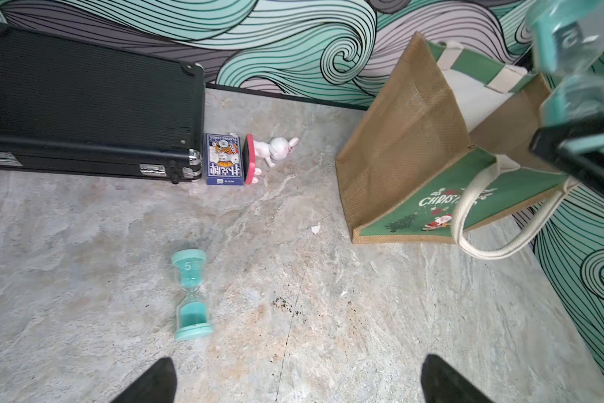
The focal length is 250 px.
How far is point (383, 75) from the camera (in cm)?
60.9
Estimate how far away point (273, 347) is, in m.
0.336
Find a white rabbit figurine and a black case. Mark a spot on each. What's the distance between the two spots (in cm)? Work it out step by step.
White rabbit figurine: pixel (274, 150), depth ≈ 43.9 cm
Black case: pixel (67, 105), depth ≈ 32.8 cm
Gap across the image ≈ 26.8 cm
Depth gap = 43.9 − 32.8 = 11.1 cm
Distance = √(gap across the image² + depth gap²) = √(26.8² + 11.1²) = 29.0 cm
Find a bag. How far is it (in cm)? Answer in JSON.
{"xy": [428, 180], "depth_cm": 30.5}
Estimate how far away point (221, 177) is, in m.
0.403
